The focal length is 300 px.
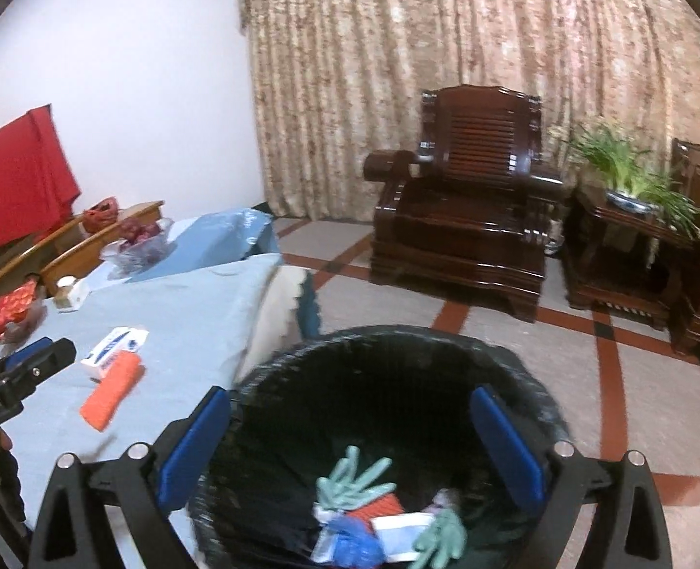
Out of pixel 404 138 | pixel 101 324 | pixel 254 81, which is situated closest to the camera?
pixel 101 324

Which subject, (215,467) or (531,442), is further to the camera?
(215,467)

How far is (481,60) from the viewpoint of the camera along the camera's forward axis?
1.275 m

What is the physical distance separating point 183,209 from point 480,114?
2.103 metres

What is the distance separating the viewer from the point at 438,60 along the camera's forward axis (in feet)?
4.629

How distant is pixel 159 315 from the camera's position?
48.0 centimetres

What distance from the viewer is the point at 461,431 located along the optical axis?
31.1 cm

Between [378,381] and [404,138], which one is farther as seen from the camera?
[404,138]

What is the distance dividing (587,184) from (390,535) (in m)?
1.825

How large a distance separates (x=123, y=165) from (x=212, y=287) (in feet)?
5.687

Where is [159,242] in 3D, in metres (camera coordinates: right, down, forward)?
(-0.551, -0.128, 0.737)

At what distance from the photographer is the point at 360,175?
7.130 ft

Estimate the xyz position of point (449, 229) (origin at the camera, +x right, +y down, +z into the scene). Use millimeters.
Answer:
(397, -224, 1148)

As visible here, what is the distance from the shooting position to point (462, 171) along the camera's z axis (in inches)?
60.08

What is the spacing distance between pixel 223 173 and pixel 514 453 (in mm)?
2607

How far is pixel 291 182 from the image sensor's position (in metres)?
2.478

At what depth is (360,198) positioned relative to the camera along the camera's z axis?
2.266m

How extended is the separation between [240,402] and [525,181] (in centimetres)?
109.2

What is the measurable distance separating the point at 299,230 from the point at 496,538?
2311 mm

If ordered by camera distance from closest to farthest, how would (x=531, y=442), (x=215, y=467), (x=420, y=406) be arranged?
(x=531, y=442), (x=215, y=467), (x=420, y=406)

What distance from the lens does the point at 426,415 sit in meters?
0.341

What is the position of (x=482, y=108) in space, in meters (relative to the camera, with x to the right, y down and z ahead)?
(0.741, -1.004, 1.363)

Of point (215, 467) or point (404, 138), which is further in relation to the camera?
point (404, 138)
